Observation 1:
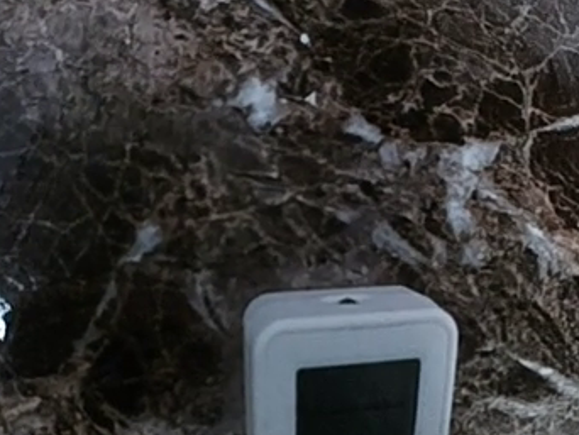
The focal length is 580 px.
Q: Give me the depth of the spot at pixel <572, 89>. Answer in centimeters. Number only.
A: 11.3
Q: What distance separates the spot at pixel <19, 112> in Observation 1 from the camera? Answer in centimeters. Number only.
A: 9.5
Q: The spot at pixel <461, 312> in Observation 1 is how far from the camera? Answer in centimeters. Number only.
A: 11.4
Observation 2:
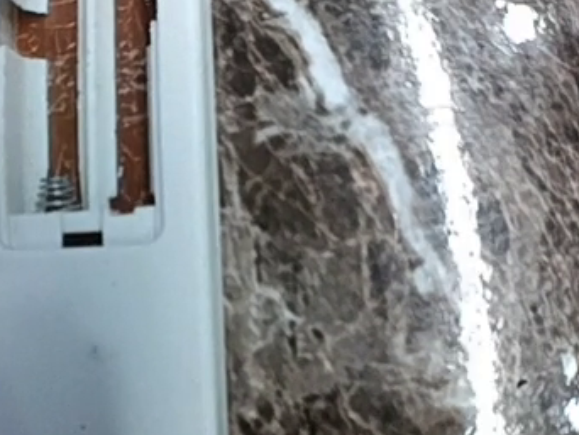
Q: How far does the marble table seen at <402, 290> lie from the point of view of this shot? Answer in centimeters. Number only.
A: 9.4
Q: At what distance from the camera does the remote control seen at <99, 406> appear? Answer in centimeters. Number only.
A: 7.1
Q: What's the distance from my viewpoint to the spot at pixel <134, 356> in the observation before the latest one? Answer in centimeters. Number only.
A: 10.4
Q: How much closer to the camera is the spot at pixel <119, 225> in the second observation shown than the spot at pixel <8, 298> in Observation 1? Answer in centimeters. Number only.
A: 2.6
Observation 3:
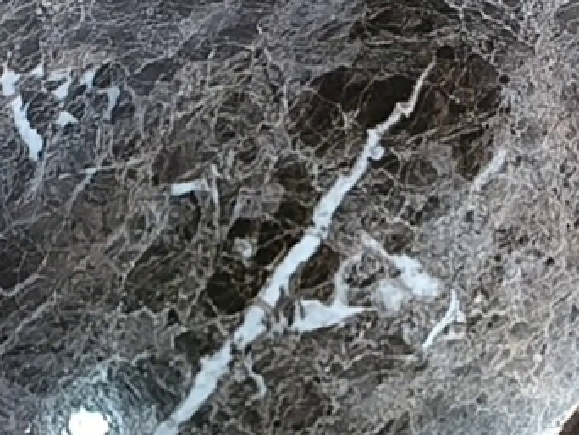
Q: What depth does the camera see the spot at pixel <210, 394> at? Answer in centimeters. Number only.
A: 16.1
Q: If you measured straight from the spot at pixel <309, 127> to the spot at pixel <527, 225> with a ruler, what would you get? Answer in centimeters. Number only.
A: 7.3
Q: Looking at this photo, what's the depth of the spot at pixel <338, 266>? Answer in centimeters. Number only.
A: 16.7
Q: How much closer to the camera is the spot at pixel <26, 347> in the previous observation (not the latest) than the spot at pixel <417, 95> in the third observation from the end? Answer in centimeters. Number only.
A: 3.6
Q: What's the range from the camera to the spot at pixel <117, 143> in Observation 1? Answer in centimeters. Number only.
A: 9.9
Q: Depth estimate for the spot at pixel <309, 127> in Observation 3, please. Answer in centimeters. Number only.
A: 17.7
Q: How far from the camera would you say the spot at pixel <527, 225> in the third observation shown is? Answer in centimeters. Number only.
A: 16.8
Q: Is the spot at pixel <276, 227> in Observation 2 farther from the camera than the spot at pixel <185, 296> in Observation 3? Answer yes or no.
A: no
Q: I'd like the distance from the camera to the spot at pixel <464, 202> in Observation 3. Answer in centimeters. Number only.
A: 17.0
